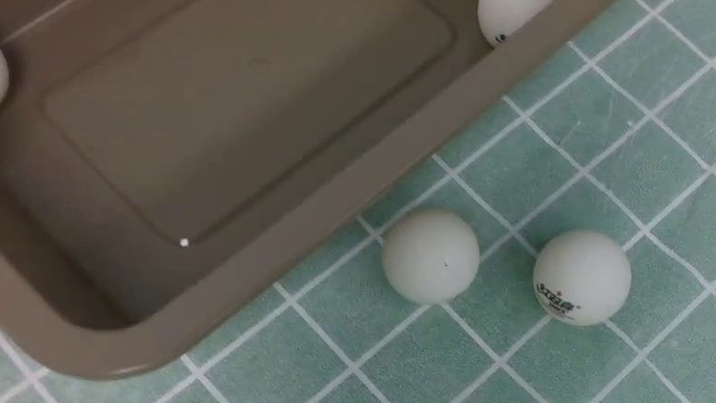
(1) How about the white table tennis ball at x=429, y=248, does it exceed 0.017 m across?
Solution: Yes.
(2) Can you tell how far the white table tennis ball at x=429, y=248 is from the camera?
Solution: Roughly 32.4 cm from the viewpoint.
